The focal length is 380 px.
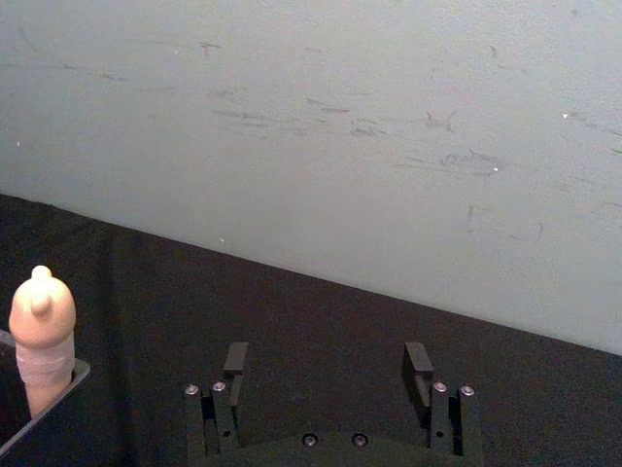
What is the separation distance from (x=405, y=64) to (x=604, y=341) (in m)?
0.330

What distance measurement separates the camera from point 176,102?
0.393 meters

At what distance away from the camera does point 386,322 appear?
37.2cm

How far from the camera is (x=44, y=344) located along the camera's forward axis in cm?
11.4

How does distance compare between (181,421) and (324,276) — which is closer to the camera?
(181,421)

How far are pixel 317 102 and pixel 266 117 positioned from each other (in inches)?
2.09

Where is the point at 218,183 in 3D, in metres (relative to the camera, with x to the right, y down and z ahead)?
(-0.100, -0.055, 0.420)

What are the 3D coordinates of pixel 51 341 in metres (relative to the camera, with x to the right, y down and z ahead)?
(-0.078, 0.032, 0.114)

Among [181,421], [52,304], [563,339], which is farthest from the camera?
[563,339]

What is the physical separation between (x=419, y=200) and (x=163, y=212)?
0.296 m

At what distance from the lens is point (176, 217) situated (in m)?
0.457

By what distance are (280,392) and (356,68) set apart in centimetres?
27.4

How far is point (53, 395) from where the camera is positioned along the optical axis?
0.422ft

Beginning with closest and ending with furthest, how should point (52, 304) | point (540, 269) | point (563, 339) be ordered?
1. point (52, 304)
2. point (540, 269)
3. point (563, 339)

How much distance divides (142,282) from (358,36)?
0.306 metres

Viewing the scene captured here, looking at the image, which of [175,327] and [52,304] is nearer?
[52,304]

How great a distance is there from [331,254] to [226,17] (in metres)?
0.250

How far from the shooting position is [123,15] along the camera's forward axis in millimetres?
368

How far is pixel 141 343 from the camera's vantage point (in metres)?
0.316

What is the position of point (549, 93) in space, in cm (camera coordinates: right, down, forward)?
(18.8, -10.9, 29.7)

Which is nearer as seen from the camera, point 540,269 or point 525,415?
point 525,415

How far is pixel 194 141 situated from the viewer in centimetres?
40.6

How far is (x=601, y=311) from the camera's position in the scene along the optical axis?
361mm
